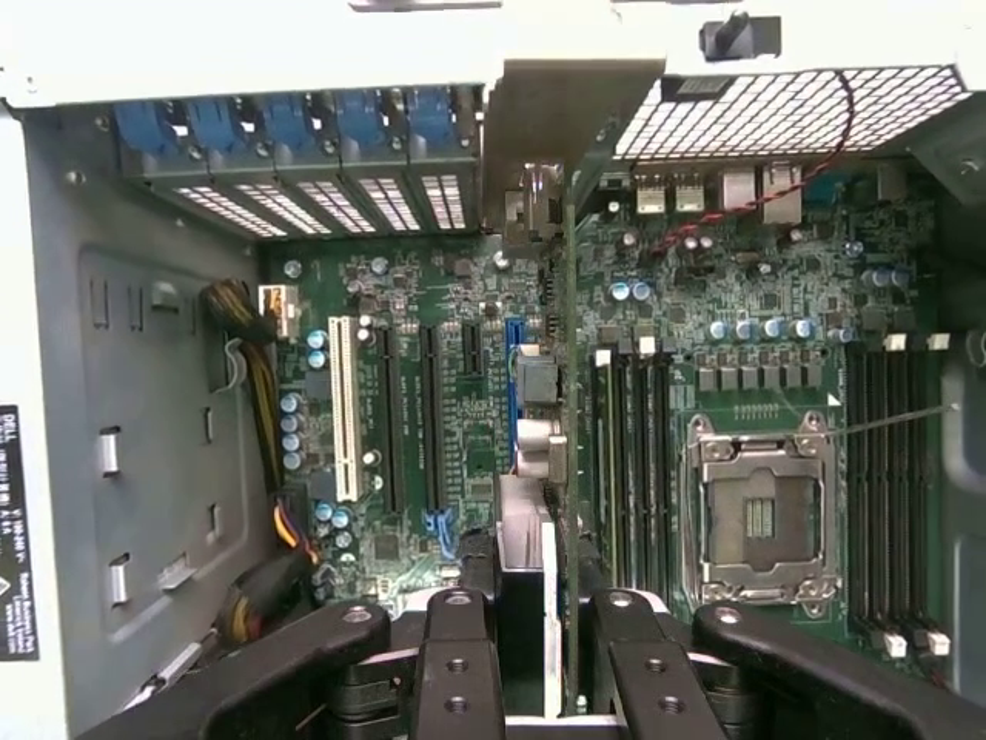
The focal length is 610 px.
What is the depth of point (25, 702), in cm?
15.2
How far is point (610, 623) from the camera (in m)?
0.101
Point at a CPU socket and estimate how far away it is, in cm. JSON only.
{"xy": [764, 486], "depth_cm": 29.1}
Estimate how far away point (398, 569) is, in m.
0.294
